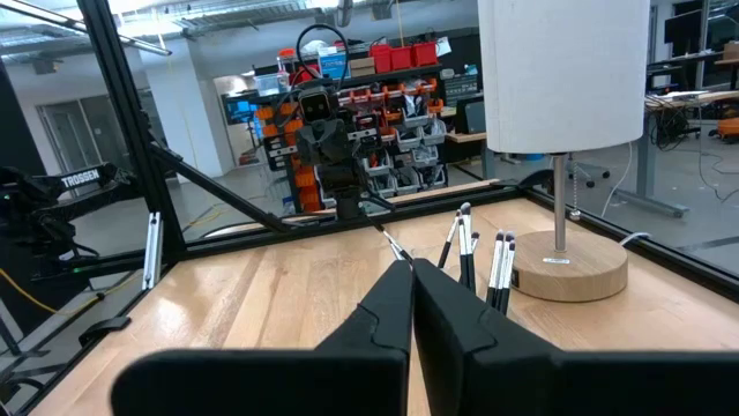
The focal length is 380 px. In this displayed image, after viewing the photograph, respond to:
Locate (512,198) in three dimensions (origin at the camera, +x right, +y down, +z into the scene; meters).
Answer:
(0.291, -0.024, 0.765)

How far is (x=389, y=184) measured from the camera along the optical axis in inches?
89.31

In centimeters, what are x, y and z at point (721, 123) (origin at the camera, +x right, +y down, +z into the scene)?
(324.3, -80.3, 341.4)

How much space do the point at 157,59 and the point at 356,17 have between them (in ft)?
7.69

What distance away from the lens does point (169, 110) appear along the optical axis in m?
4.40

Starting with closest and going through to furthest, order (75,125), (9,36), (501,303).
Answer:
(501,303)
(9,36)
(75,125)

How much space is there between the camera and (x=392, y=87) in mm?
2139

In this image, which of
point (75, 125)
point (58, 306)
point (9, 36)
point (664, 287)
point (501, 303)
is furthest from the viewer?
point (75, 125)

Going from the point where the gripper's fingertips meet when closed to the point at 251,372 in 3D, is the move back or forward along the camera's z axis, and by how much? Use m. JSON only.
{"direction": "back", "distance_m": 0.075}

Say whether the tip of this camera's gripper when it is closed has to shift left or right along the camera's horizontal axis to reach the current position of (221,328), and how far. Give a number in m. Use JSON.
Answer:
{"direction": "left", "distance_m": 0.203}

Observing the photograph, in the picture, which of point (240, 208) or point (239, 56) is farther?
point (239, 56)

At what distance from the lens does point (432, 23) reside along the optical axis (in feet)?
13.96

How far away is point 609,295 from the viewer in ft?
1.33

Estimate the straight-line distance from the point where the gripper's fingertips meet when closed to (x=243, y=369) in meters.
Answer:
0.08

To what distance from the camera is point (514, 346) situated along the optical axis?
0.192 feet

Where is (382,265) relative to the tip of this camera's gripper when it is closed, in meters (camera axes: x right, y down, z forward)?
(0.008, 0.067, 0.468)

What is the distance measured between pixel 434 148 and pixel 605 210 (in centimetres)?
134.0

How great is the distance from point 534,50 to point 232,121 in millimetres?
4741

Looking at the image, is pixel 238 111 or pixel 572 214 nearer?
pixel 572 214

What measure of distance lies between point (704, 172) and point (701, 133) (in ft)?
3.35

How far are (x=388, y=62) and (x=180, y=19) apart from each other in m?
2.86

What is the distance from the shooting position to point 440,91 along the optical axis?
2288 millimetres

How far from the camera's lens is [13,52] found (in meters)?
3.63

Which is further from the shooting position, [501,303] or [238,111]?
[238,111]

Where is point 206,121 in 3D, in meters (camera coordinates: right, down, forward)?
(-1.995, -1.063, 4.485)

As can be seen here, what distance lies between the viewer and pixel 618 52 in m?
0.33

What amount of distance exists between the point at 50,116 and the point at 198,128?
1406 mm
